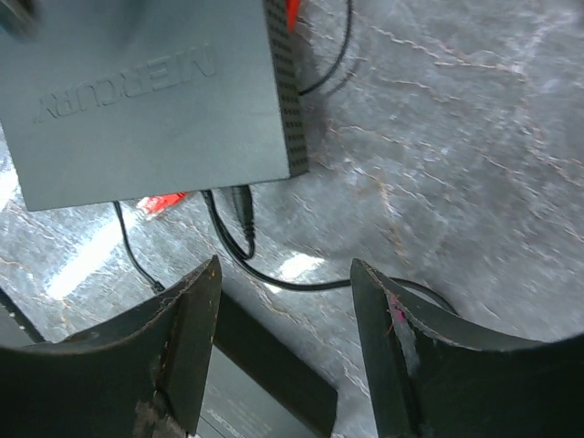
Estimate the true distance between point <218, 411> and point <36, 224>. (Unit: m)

0.169

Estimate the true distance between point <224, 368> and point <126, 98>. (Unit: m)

0.134

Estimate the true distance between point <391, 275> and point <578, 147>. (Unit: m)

0.096

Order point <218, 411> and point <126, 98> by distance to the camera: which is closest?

point <126, 98>

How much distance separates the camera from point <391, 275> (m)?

0.180

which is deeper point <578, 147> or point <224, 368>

point <224, 368>

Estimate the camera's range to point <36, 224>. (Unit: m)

0.233

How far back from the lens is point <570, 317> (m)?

0.164

